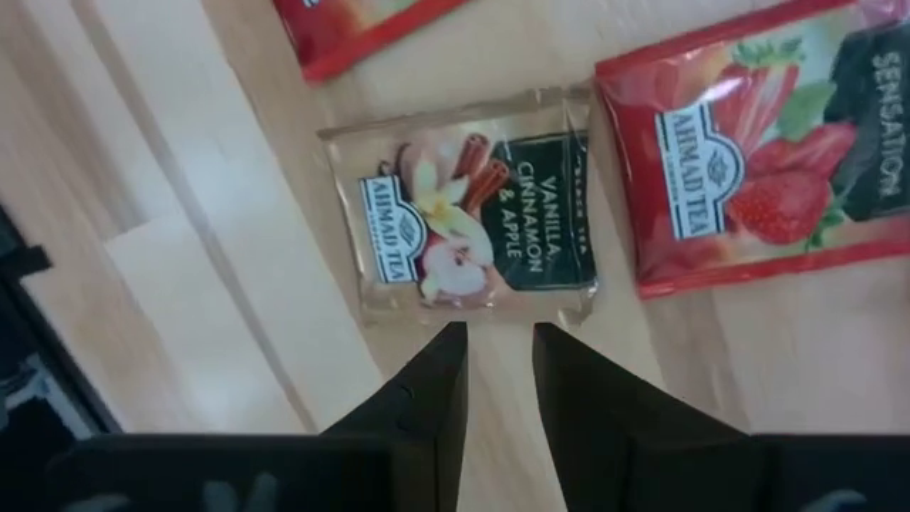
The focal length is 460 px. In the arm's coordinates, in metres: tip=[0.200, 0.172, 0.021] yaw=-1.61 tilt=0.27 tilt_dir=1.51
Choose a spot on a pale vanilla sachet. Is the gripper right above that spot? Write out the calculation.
Pale vanilla sachet: at (477, 214)
Where the gripper would land: (520, 287)
Gap right in the picture: about -0.013 m
Gap up in the picture: about 0.022 m
Picture right, in the arm's axes = (cos(yaw), sin(yaw)) = (cos(-1.61), sin(-1.61)) = (-0.039, -0.999)
Picture up, in the arm's axes = (-sin(yaw), cos(yaw)) = (0.999, -0.039)
Move = gap right * picture right + gap up * picture up = -0.013 * (-0.039, -0.999) + 0.022 * (0.999, -0.039) = (0.022, 0.012) m
Goal = tip + move = (0.200, 0.172) + (0.022, 0.012) = (0.222, 0.184) m
Distance to move = sqrt(0.022^2 + 0.012^2) = 0.025 m
Lined up (within 0.02 m)? 0.025 >= 0.02, so no
